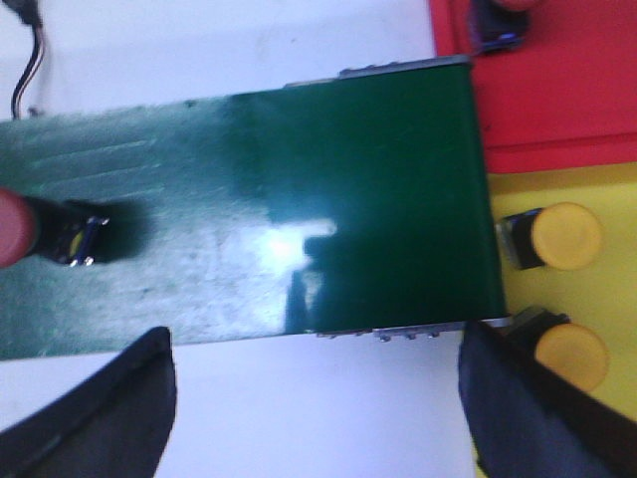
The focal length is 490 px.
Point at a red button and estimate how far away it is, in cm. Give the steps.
Position in the image: (18, 228)
Edges: (18, 195), (18, 260)
Size in the image = 260 - 195 = 65 px
Real size ~ 3.1 cm
Depth = focal length * real size / size in the image = 490 * 3.1 / 65 = 23.4 cm
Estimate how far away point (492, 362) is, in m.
0.096
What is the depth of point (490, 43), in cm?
33.1
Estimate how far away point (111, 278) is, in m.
0.288
